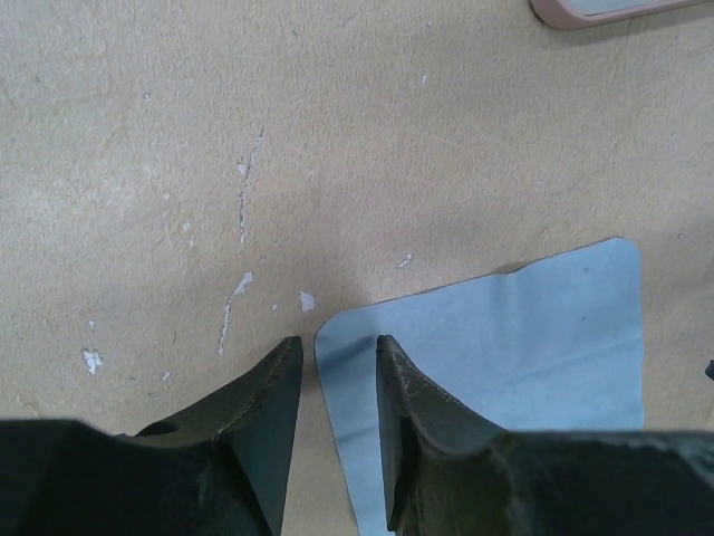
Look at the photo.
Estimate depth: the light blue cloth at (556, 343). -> approx. 17.6 centimetres
